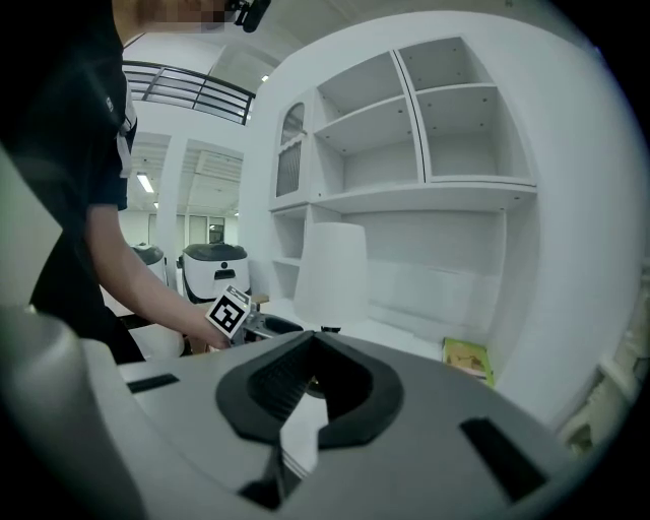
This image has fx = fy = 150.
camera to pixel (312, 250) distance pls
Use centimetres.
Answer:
26.1
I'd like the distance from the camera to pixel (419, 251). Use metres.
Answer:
0.553
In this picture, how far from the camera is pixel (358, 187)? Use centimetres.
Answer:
70.2
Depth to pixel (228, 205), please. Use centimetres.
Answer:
316.1
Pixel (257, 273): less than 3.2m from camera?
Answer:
yes
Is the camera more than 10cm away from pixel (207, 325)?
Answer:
yes
